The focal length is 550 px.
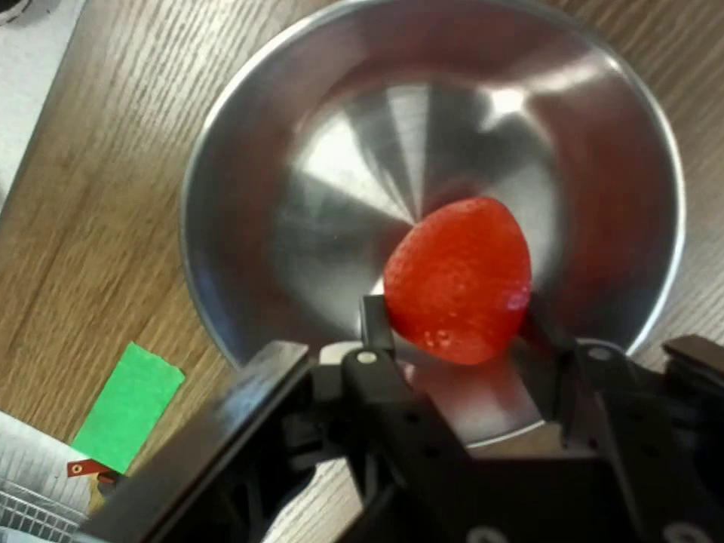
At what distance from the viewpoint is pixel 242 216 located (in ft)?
0.553

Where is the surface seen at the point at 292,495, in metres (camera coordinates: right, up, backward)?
(-0.015, -0.049, -0.120)

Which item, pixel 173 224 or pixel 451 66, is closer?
pixel 451 66

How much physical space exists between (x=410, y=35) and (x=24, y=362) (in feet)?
0.587

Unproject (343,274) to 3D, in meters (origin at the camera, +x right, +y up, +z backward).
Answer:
(-0.006, -0.001, -0.184)

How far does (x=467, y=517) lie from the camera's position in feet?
0.241

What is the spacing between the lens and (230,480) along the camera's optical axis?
0.098 m

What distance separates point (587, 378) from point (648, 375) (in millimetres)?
21

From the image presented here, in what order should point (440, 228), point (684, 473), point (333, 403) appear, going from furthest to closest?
point (440, 228) > point (333, 403) > point (684, 473)

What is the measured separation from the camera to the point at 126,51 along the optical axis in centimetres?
16.1

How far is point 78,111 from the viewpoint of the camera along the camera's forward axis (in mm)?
169

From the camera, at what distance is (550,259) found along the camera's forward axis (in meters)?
0.176

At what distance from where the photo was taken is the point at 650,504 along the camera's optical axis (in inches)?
3.03

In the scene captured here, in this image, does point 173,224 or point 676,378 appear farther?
point 173,224

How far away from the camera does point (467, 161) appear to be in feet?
0.546

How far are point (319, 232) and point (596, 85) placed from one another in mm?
90

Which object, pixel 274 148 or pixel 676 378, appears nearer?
pixel 676 378

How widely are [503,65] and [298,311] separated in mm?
99

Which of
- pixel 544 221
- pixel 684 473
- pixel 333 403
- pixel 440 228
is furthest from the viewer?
pixel 544 221

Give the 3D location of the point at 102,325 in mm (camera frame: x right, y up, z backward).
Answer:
(-93, -19, -198)

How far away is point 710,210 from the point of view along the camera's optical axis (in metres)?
0.170
